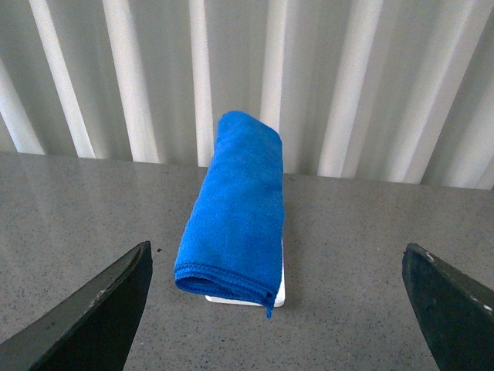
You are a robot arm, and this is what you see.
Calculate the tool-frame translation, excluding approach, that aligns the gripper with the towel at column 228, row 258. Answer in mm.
25 left; 125 down
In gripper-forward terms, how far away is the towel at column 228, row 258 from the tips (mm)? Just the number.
135
